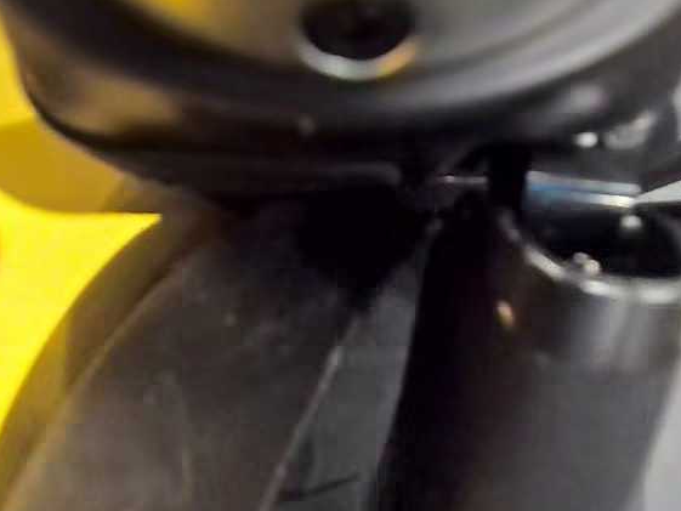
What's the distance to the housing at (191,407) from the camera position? 5.8 cm
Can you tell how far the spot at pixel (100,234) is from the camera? 7.7 cm
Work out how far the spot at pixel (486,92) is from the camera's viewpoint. 4.4 cm
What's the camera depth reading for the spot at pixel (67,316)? 7.6 cm
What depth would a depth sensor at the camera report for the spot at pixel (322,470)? 6.8 cm
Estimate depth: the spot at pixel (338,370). 6.6 cm
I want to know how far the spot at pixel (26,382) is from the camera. 7.5 cm
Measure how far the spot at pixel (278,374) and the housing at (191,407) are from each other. 1.4 cm
